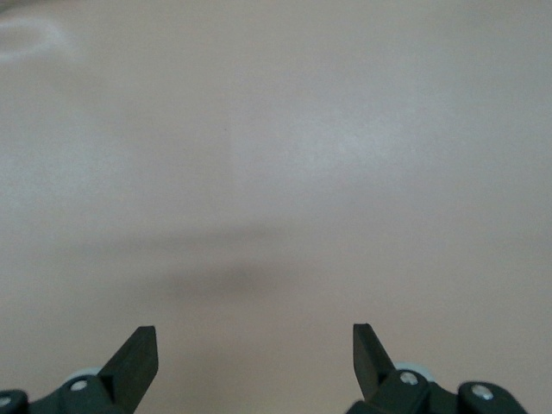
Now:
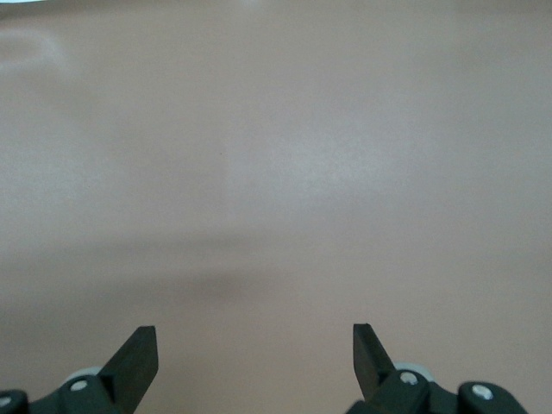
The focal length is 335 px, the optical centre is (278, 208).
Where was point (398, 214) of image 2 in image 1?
[408, 181]
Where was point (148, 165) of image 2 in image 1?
[155, 144]
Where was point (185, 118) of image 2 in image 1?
[189, 96]
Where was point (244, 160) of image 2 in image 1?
[249, 135]
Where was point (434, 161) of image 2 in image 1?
[444, 125]
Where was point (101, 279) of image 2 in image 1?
[117, 257]
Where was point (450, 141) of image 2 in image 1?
[461, 103]
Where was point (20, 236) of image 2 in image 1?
[39, 220]
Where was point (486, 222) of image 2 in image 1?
[502, 185]
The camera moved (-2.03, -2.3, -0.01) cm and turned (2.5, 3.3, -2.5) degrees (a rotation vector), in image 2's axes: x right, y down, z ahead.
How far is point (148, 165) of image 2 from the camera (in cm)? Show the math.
In image 1: (155, 144)
Lens distortion: small
With the camera's turn undone = (155, 144) rotated by (-2.5, -3.3, 2.5) degrees = (136, 152)
Disparity in y = 152 − 165 = -13 px
Pixels from centre = 152 − 208 = -56 px
Depth = (focal length × move down − pixels from centre × move ahead) / disparity = (335 × (-2.3) − (-56) × (-0.01)) / (-13) = (-770.5 − 0.56) / (-13) = -771.06 / (-13) = 59.3 cm
